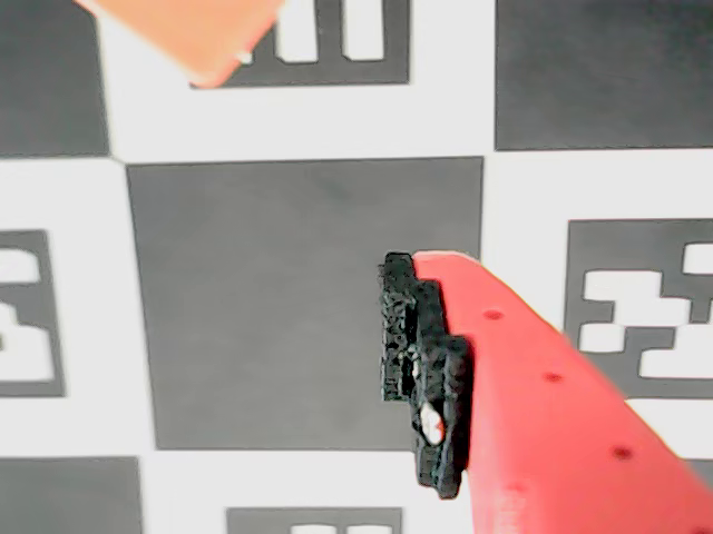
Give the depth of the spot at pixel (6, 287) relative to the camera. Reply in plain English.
Its depth is about 4.5 inches.

